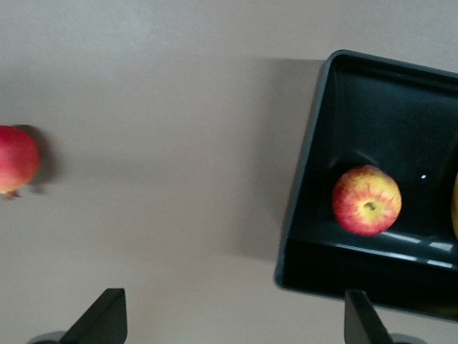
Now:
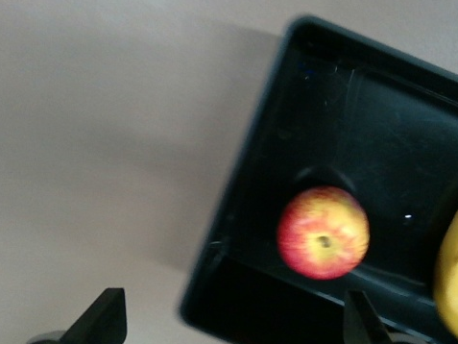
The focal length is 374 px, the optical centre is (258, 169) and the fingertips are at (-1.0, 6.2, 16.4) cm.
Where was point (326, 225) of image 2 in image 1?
[370, 194]
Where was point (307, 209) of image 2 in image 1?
[354, 185]
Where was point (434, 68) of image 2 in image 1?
[428, 69]
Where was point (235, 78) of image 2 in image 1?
[275, 97]
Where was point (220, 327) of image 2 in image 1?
[308, 286]
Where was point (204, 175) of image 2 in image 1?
[262, 176]
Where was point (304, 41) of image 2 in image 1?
[335, 65]
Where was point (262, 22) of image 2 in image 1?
[288, 52]
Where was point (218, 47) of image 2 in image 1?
[257, 76]
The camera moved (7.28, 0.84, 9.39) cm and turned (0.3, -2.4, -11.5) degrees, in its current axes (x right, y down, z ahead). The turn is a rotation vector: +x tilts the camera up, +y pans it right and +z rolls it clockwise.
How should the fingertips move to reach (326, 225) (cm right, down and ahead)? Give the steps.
In image 1: (370, 194)
Lens distortion: small
Corrected for the turn = (370, 194) rotated by (-0.3, 2.4, 11.5) degrees = (380, 220)
Shift in x = 380 - 326 = 54 px
Pixels from centre = 380 - 258 = 122 px
Depth = (focal length · move right - pixels from centre · move ahead) / shift = (374 · 7.28 - 122 · 9.39) / 54 = (2722.72 - 1145.58) / 54 = 1577.14 / 54 = 29.2 cm
Right of the camera = (x - centre x) · depth / focal length = (326 - 258) · 29.2 / 374 = 5.3 cm
Down from the camera = (y - centre y) · depth / focal length = (225 - 169) · 29.2 / 374 = 4.4 cm
Offset = (right, down, depth) - fingertips = (5.3, 4.4, 29.2) - (-1.0, 6.2, 16.4) = (6.3, -1.8, 12.8) cm
Between the fingers? no
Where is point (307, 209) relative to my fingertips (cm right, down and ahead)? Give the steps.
In image 1: (354, 185)
Lens distortion: small
Corrected for the turn = (354, 185) rotated by (-0.3, 2.4, 11.5) degrees = (365, 208)
Shift in x = 365 - 307 = 58 px
Pixels from centre = 365 - 258 = 107 px
Depth = (focal length · move right - pixels from centre · move ahead) / shift = (374 · 7.28 - 107 · 9.39) / 58 = (2722.72 - 1004.73) / 58 = 1717.99 / 58 = 29.6 cm
Right of the camera = (x - centre x) · depth / focal length = (307 - 258) · 29.6 / 374 = 3.9 cm
Down from the camera = (y - centre y) · depth / focal length = (209 - 169) · 29.6 / 374 = 3.2 cm
Offset = (right, down, depth) - fingertips = (3.9, 3.2, 29.6) - (-1.0, 6.2, 16.4) = (4.9, -3.0, 13.2) cm
Between the fingers? no
